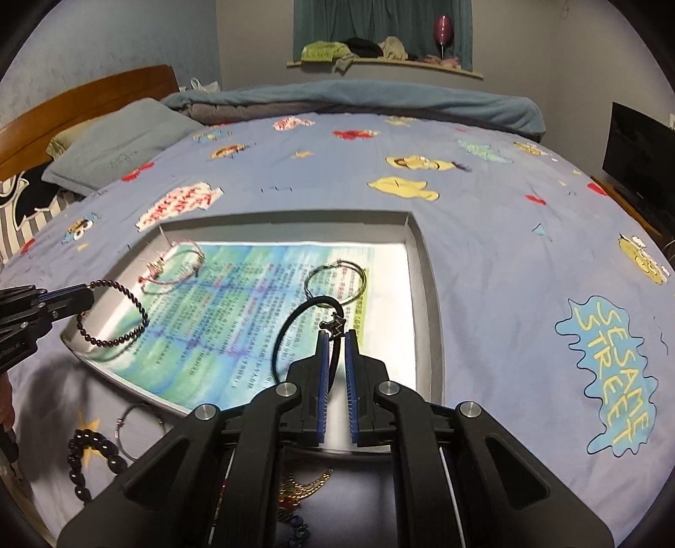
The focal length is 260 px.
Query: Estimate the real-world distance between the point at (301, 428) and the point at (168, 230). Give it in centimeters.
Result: As the crow flies, the point at (301, 428) to the point at (168, 230) is 30.1 centimeters.
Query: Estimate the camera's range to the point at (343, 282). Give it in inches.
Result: From the viewpoint of this photo, the point at (343, 282) is 8.1 inches away.
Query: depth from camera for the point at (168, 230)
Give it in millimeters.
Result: The point at (168, 230) appears at a camera distance of 269 millimeters.
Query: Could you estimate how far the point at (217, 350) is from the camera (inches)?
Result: The point at (217, 350) is at a depth of 6.5 inches.
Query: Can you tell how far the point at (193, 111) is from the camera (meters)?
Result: The range from the camera to the point at (193, 111) is 0.946 meters.
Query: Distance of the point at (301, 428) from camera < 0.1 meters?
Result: Yes.
